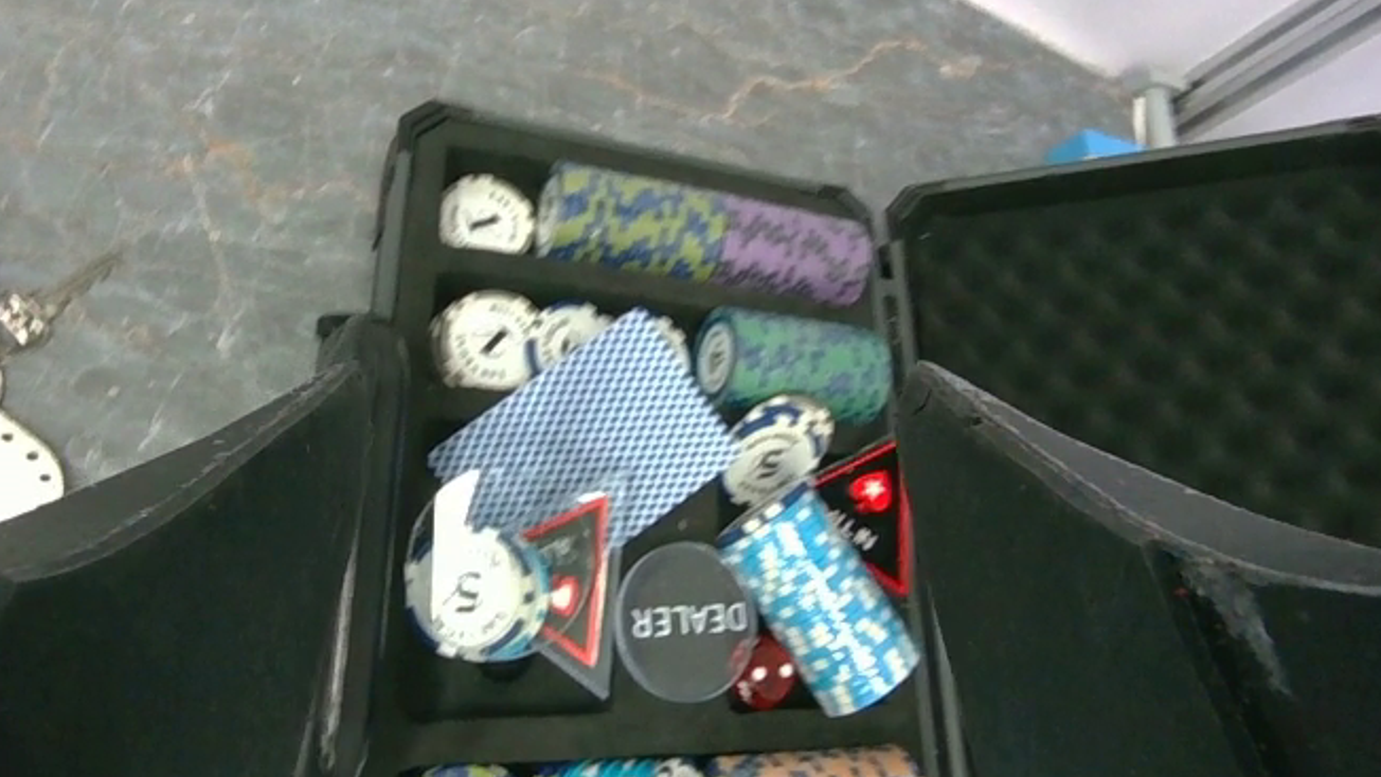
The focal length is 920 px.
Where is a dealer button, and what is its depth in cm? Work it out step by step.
Position in the image: (680, 615)
Opposite edges: (688, 543), (688, 701)
Apparent size = 701 - 543 = 158 px
Real size ≈ 4.9 cm
Distance from the camera = focal length × real size / apparent size = 920 × 4.9 / 158 = 28.5 cm
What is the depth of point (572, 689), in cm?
28.8
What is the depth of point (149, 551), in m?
0.081
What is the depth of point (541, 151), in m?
0.355
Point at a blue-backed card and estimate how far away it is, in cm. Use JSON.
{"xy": [596, 424], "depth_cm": 30.8}
